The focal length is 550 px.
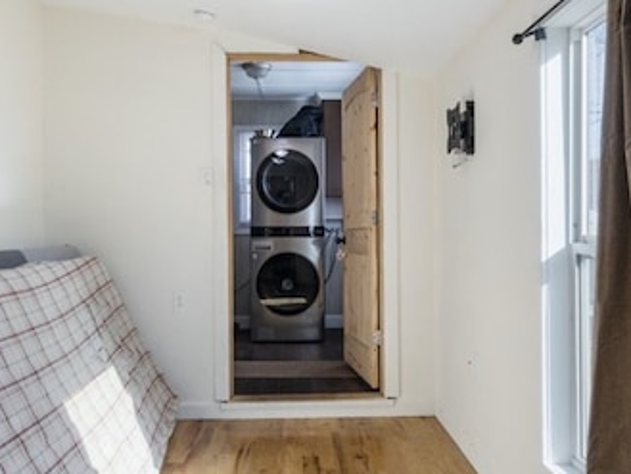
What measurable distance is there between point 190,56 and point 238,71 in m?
1.75

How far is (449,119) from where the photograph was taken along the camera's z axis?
2.63 meters

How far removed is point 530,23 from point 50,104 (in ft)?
8.27

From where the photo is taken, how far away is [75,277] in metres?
2.48

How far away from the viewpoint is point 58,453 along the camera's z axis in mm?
1754

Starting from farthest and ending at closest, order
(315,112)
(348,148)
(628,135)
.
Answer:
(315,112), (348,148), (628,135)

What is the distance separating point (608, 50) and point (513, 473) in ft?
4.99

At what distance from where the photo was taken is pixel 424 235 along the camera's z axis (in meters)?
3.22

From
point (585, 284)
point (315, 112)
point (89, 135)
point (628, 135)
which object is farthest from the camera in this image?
point (315, 112)

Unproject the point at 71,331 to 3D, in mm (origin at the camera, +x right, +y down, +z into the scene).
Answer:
(-983, 378, 2209)

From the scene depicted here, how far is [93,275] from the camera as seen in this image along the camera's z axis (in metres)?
2.69

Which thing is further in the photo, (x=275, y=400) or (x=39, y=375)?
(x=275, y=400)

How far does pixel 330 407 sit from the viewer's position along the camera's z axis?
3.19 meters

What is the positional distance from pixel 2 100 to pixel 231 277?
1464 millimetres

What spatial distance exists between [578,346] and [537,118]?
749mm

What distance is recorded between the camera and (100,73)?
310cm

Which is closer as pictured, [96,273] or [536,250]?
[536,250]

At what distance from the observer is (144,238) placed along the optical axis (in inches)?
123

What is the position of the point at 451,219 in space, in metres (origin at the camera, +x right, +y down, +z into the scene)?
(0.70, -0.09, 2.83)

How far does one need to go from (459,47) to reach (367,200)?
3.58 ft

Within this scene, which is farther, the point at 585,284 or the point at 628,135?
the point at 585,284

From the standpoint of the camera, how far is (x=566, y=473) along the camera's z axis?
1711 mm

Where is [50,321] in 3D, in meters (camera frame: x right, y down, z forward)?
(-1.01, 0.32, 2.08)
